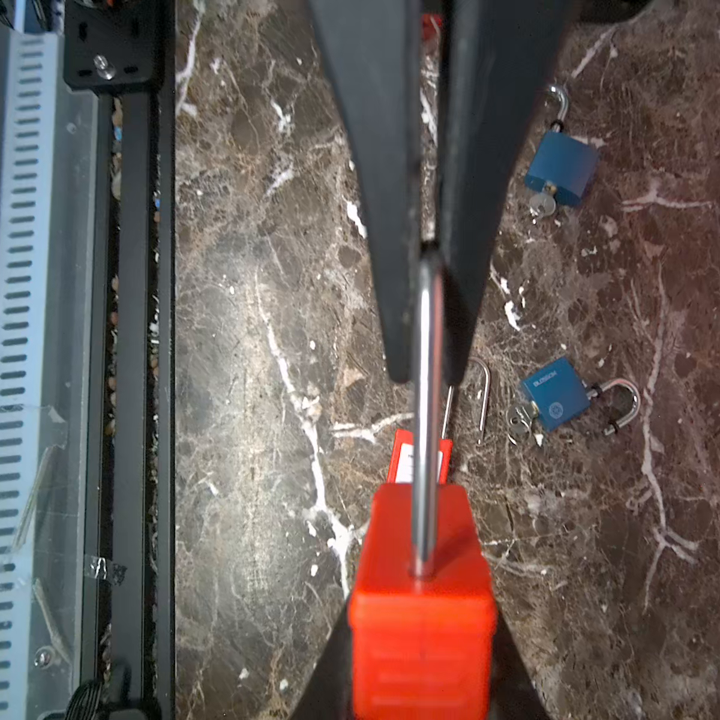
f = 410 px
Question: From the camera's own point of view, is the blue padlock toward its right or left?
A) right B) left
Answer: A)

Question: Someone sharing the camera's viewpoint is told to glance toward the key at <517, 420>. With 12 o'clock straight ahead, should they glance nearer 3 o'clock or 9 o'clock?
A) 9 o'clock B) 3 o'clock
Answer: B)

